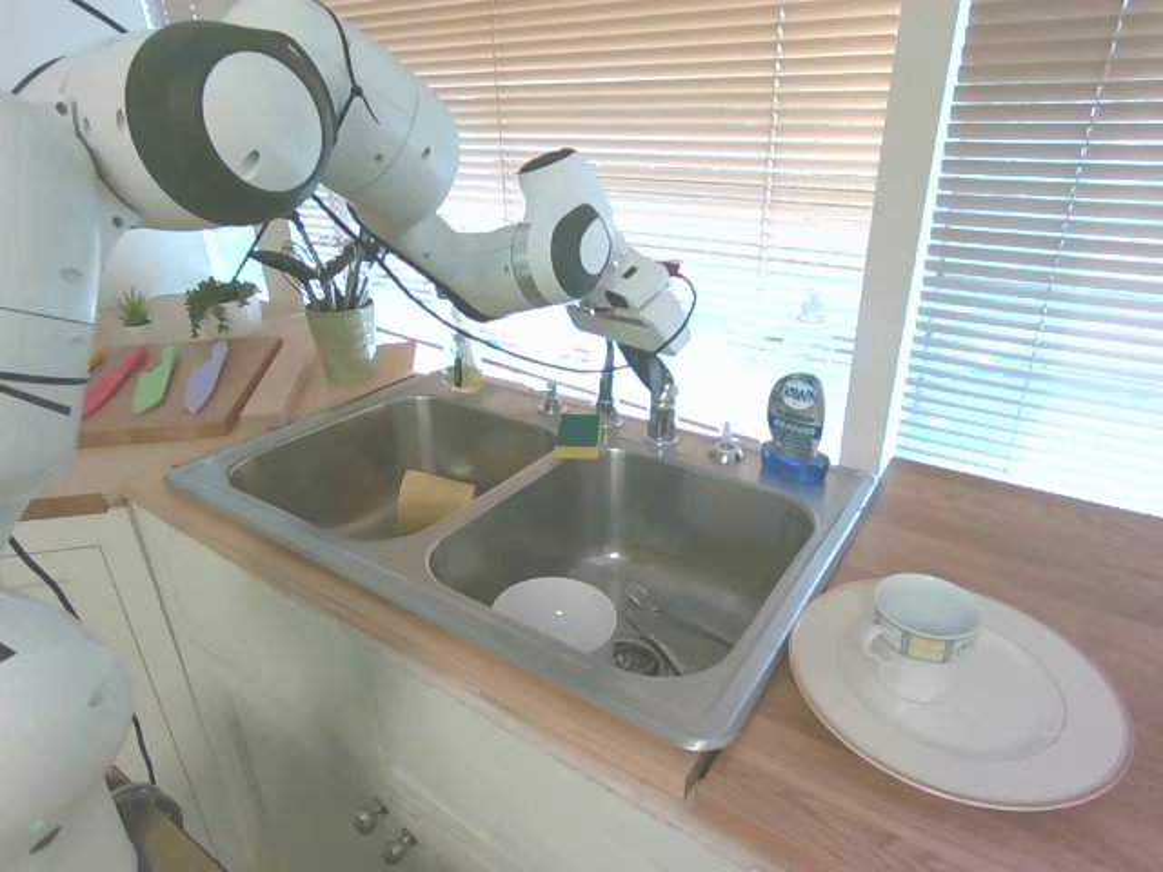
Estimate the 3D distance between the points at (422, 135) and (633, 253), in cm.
35.9
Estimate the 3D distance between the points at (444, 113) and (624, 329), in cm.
39.2
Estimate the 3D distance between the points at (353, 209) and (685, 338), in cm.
39.4
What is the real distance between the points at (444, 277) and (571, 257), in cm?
13.5
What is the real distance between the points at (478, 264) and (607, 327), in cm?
21.9
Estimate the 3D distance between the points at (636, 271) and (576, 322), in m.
0.17
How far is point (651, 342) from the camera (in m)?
0.85
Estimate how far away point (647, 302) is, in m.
0.81
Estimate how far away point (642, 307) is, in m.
0.81
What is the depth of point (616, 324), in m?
0.89
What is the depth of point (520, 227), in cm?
73.3
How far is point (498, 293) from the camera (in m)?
0.75
